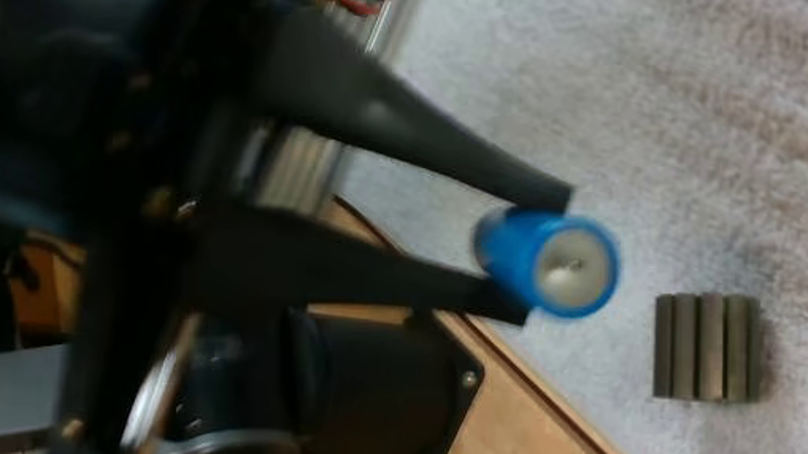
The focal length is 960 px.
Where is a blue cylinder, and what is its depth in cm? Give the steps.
Pixel: (556, 262)
Endpoints: (539, 306), (552, 215)
Span in pixels = sqrt((552 - 539)^2 + (306 - 215)^2) = 92 px
Actual span ≈ 1.6 cm
Depth = focal length * actual span / span in pixels = 960 * 1.6 / 92 = 16.7 cm
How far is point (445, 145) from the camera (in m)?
0.199
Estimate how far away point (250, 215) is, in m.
0.199
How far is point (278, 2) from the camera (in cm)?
19.7
